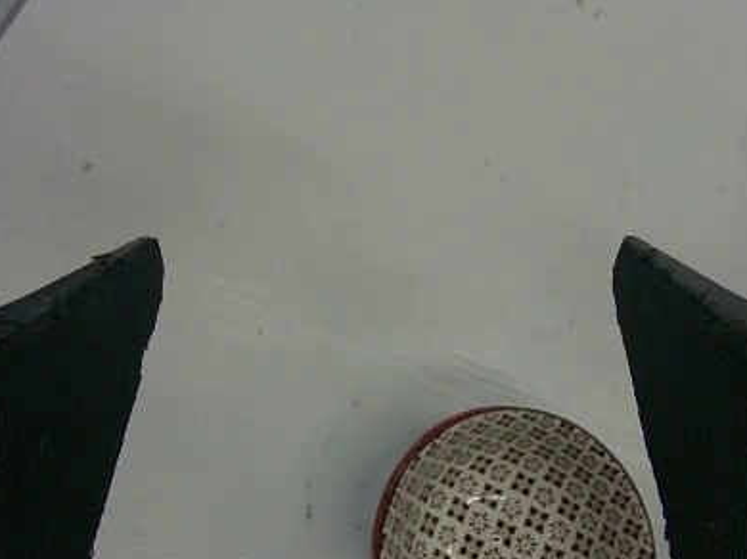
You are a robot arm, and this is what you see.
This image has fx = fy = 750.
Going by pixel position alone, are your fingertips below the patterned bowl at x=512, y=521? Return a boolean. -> false
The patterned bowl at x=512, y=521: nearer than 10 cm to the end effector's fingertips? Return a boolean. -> false
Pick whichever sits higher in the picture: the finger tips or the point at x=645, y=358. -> the finger tips
